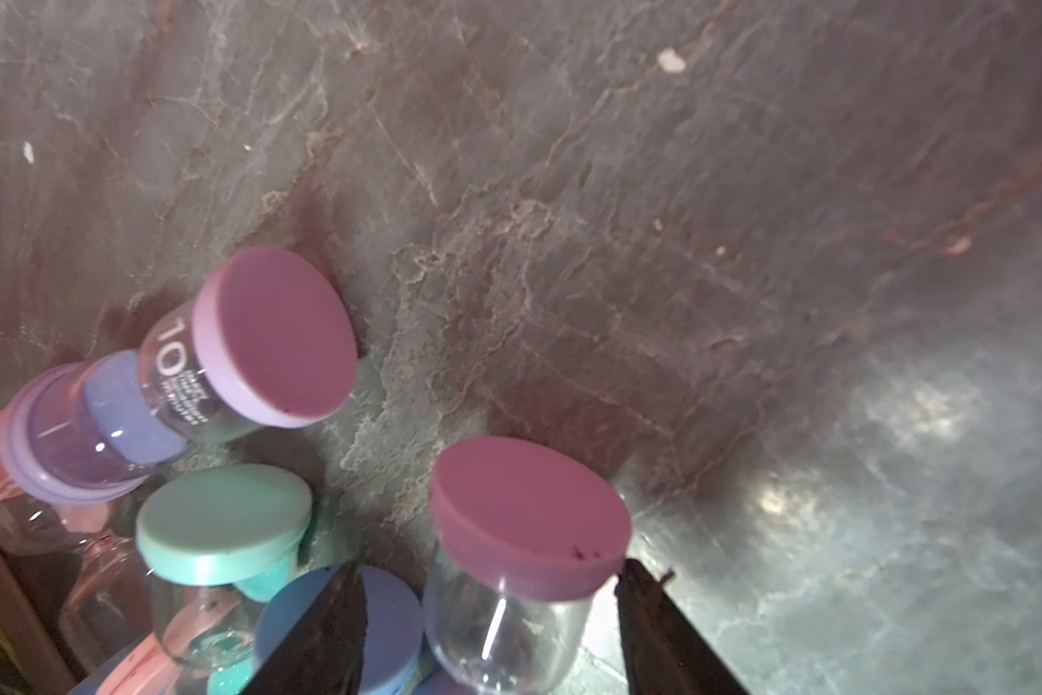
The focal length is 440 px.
What width must the gripper clear to close on the mauve-pink plastic cap seen at (275, 342)?
Options: 41 millimeters | 27 millimeters
Answer: 41 millimeters
How far back from the lens is the mauve-pink plastic cap seen at (275, 342)?
Options: 331 millimeters | 106 millimeters | 188 millimeters
Answer: 106 millimeters
